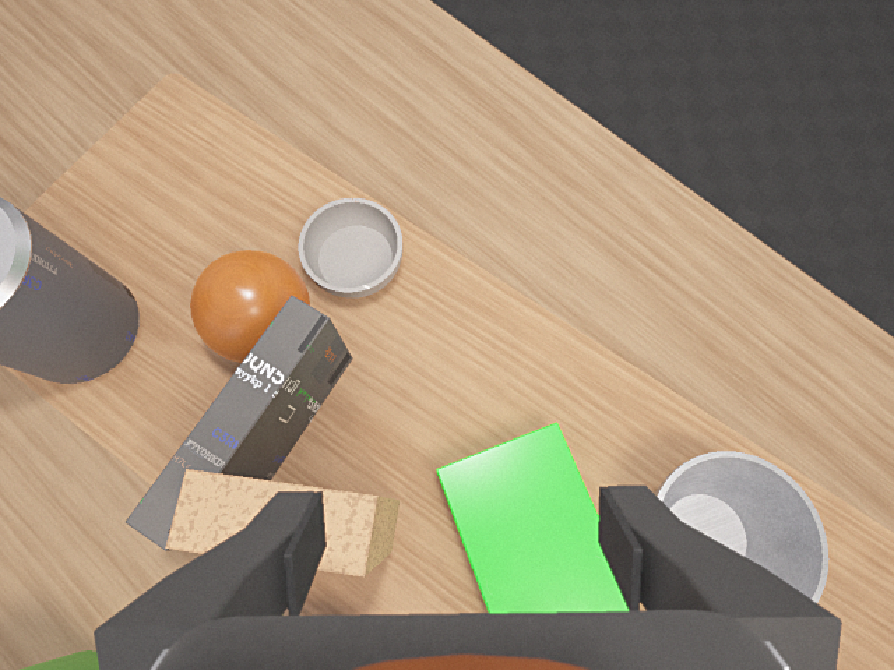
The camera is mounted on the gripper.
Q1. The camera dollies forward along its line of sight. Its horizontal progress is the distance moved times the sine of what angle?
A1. Roughly 17 deg.

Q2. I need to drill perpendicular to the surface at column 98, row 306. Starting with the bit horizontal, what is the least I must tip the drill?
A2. Roughly 0 deg.

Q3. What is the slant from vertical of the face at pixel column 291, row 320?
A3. Roughly 90 deg.

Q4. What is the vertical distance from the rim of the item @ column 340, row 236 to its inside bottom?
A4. Roughly 2.2 centimeters.

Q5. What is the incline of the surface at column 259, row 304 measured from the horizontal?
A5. Roughly 30 deg.

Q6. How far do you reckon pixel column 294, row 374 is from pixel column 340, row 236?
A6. Roughly 13.3 centimeters.

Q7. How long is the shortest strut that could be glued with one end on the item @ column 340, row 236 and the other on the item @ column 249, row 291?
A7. Roughly 0.6 centimeters.

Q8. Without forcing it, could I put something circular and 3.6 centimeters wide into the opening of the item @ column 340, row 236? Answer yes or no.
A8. Yes.

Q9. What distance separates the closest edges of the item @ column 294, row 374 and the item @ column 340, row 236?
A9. Roughly 2.6 centimeters.

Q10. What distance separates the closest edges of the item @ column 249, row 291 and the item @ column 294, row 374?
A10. Roughly 0.3 centimeters.

